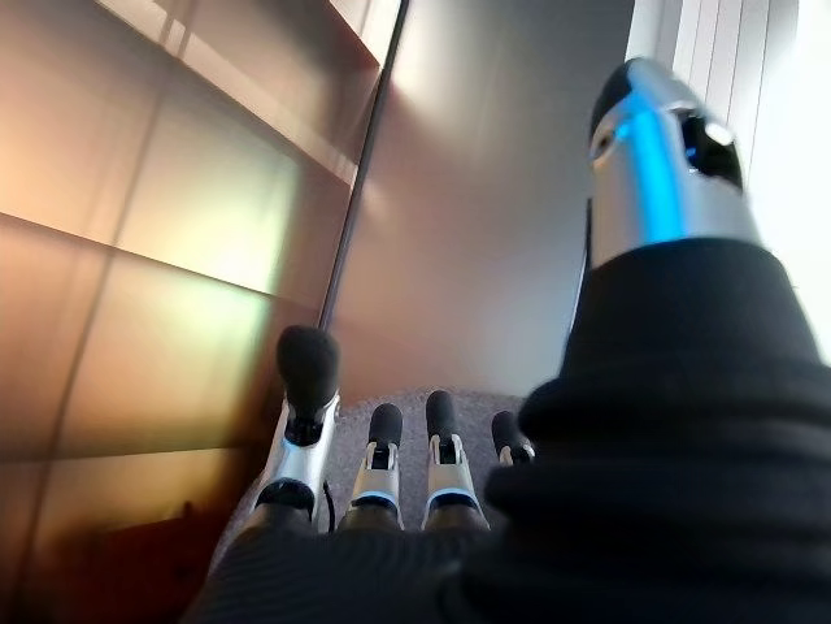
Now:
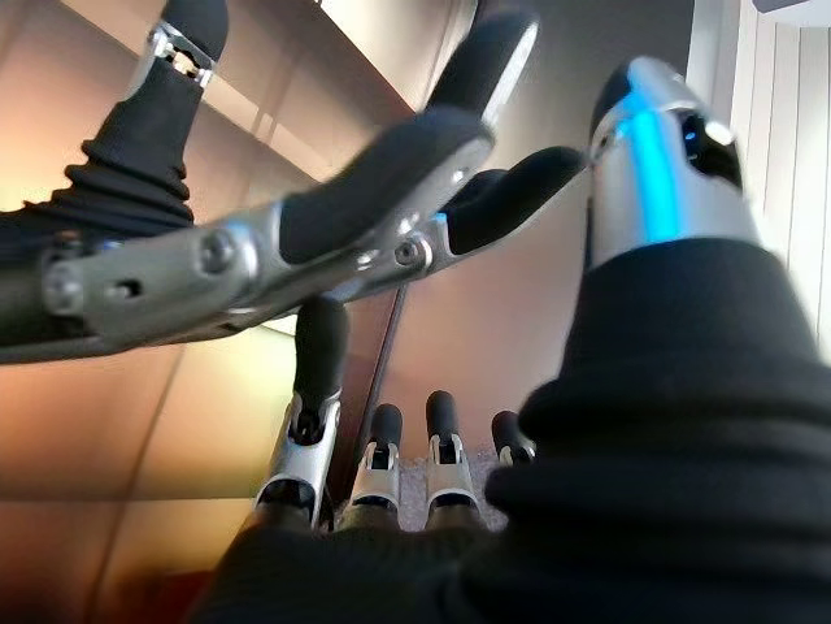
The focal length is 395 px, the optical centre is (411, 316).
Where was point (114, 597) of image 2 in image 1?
[50, 556]
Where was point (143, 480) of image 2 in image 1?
[66, 437]
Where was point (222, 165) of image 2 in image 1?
[125, 82]
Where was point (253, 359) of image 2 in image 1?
[183, 307]
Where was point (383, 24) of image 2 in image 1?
out of view
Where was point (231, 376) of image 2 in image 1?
[159, 325]
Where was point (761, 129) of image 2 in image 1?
[702, 69]
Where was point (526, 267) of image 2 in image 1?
[472, 208]
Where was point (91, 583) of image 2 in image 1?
[21, 543]
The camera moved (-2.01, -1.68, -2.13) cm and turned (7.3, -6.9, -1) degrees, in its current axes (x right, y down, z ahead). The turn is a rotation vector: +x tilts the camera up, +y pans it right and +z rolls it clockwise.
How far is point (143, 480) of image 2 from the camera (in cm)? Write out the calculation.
Same point in image 1: (66, 437)
Lens distortion: small
Without the rotation = (66, 437) rotated by (-7.3, 6.9, 1) degrees = (127, 475)
Parallax in x = 127 − 143 = -16 px
Pixels from centre = 127 − 411 = -284 px
Depth = (focal length × move right − pixels from centre × move ahead) ÷ parallax = (395 × (-2.01) − (-284) × (-2.13)) ÷ (-16) = (-793.95 − 604.92) ÷ (-16) = -1398.87 ÷ (-16) = 87.4 cm
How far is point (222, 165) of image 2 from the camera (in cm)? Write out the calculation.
Same point in image 1: (125, 82)
Lens distortion: small
Without the rotation = (125, 82) rotated by (-7.3, 6.9, 1) degrees = (209, 155)
Parallax in x = 209 − 222 = -13 px
Pixels from centre = 209 − 411 = -202 px
Depth = (focal length × move right − pixels from centre × move ahead) ÷ parallax = (395 × (-2.01) − (-202) × (-2.13)) ÷ (-13) = (-793.95 − 430.26) ÷ (-13) = -1224.21 ÷ (-13) = 94.2 cm
